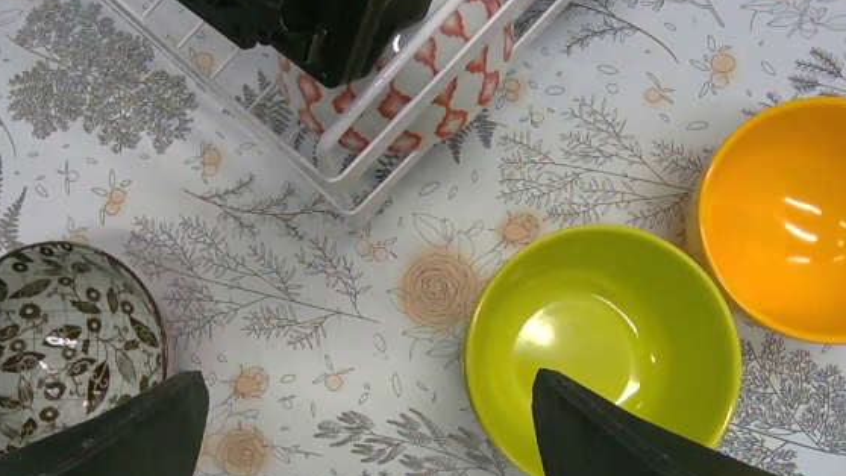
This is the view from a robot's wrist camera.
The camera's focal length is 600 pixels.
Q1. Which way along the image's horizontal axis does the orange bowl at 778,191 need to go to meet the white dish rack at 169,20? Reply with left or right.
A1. Left

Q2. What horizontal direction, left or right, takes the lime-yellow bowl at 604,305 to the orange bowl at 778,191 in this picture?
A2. Right

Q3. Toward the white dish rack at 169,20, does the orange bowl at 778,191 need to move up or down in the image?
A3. Up

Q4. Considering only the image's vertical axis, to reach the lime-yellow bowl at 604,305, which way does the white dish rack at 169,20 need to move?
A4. Down

